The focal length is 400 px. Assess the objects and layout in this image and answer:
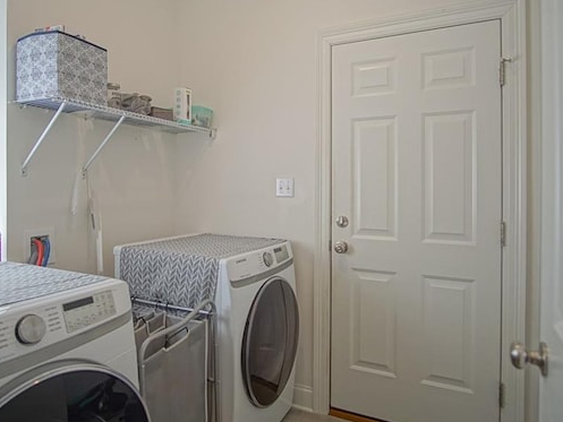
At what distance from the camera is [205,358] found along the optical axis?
1584 mm

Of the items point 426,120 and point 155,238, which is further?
point 155,238

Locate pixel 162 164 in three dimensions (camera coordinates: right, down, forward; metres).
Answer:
(-0.74, -0.29, 2.44)

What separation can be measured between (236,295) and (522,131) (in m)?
1.42

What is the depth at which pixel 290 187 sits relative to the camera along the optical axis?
7.33 feet

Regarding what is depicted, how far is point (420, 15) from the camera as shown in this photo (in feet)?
6.38

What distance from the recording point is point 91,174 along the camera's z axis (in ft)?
6.38

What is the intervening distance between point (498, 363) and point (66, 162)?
7.22ft

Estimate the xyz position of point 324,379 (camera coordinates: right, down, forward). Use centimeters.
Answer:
(23, 92, 221)

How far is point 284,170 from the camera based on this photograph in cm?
225

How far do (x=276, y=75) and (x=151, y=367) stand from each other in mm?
1643

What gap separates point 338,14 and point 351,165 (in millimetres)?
808

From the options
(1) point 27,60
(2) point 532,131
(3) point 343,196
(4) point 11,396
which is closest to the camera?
(4) point 11,396

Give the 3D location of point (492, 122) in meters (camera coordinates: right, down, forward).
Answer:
(0.95, -0.40, 1.86)

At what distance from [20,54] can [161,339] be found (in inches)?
49.3

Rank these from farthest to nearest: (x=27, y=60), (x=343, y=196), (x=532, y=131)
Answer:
(x=343, y=196), (x=532, y=131), (x=27, y=60)

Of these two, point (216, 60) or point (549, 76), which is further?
point (216, 60)

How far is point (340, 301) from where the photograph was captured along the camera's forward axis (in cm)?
218

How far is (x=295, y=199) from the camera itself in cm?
223

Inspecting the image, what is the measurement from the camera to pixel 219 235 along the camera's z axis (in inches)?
93.0

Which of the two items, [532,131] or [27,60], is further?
[532,131]

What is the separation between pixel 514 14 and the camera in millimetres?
1798

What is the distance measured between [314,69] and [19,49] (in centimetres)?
138
